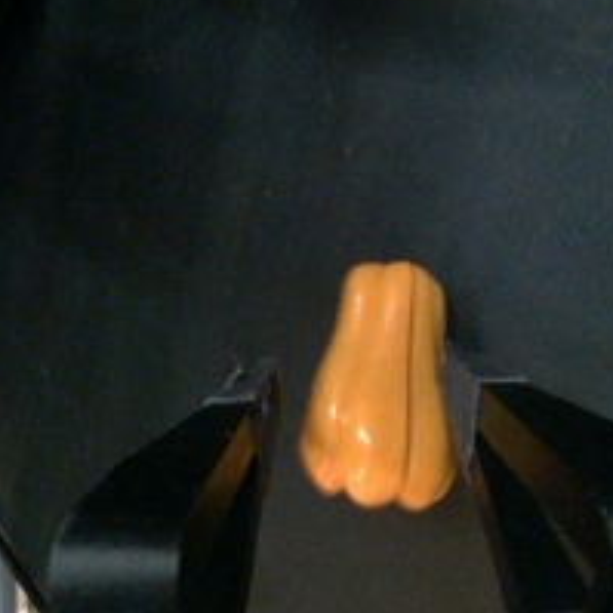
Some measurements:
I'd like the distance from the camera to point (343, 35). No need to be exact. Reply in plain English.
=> In this image, the depth of point (343, 35) is roughly 18 cm.
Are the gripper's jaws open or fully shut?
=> Open
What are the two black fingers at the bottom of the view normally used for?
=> They are used to grasp and pick up objects.
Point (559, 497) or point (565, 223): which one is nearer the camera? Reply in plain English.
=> From the camera's viewpoint, the closer of point (559, 497) and point (565, 223) is point (559, 497).
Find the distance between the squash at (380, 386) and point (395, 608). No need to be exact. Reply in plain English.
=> The distance separating the squash at (380, 386) and point (395, 608) is roughly 7 cm.
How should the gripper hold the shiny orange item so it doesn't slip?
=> Gently but firmly by its sides
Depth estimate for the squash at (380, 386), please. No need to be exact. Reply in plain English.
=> The distance between the lens and the squash at (380, 386) is 13 cm.
